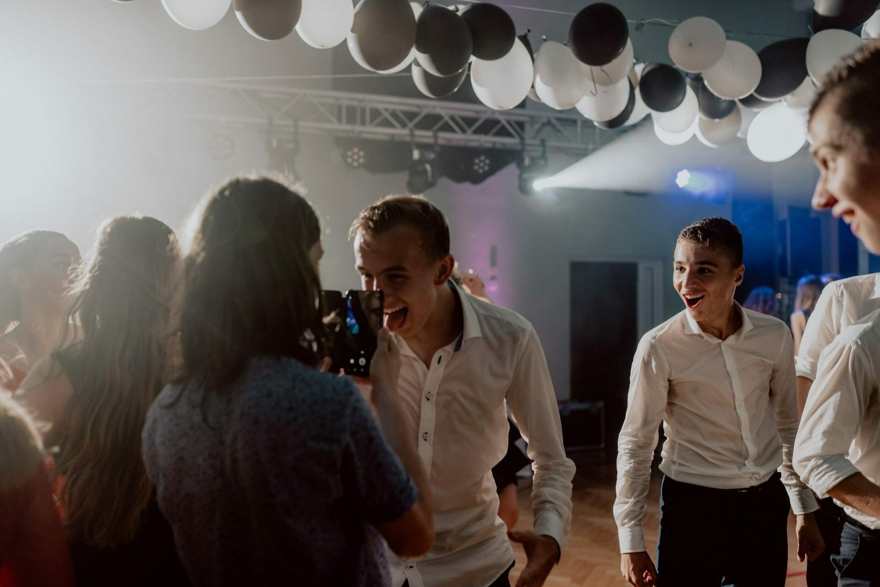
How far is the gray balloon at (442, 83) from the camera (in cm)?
389.8
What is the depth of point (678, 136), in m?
4.941
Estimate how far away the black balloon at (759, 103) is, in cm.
435.9
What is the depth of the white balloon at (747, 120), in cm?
522.3
